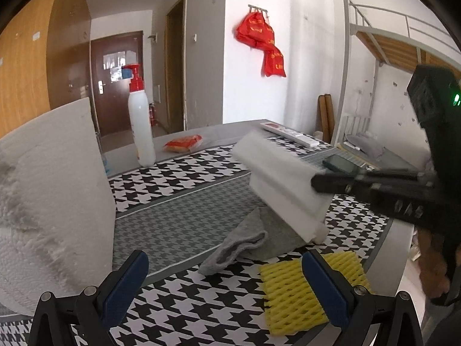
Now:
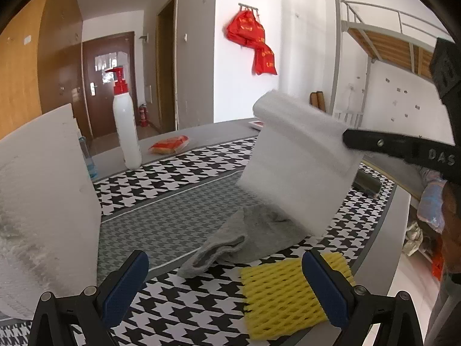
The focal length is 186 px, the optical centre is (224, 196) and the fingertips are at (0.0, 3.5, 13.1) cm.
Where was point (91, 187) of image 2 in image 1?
[107, 183]
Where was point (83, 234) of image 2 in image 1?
[100, 229]
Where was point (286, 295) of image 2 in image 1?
[304, 291]
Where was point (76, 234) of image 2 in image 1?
[93, 230]
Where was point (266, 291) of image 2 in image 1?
[286, 288]
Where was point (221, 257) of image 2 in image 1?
[241, 254]
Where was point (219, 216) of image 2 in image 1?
[237, 215]
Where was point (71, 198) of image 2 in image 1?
[89, 193]
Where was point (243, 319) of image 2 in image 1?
[263, 315]
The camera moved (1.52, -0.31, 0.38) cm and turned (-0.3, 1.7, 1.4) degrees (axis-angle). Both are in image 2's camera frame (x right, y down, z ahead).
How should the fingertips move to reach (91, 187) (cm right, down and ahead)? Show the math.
Match in image 1: (107, 183)
Lens distortion: too large to triangulate
Depth ≈ 19.9 cm
Right of the camera ≈ -17.6 cm
Down from the camera ≈ -1.2 cm
From the fingertips = (right, down, depth) - fingertips = (-17.6, -1.2, 19.9) - (0.0, 3.5, 13.1) = (-17.6, -4.7, 6.8) cm
If I closed now, would that point be between the fingertips? no
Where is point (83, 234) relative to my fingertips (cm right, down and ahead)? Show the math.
Match in image 1: (100, 229)
Lens distortion: too large to triangulate
Depth ≈ 14.8 cm
Right of the camera ≈ -14.5 cm
Down from the camera ≈ 3.8 cm
From the fingertips = (right, down, depth) - fingertips = (-14.5, 3.8, 14.8) - (0.0, 3.5, 13.1) = (-14.5, 0.3, 1.7) cm
If I closed now, would that point be between the fingertips? no
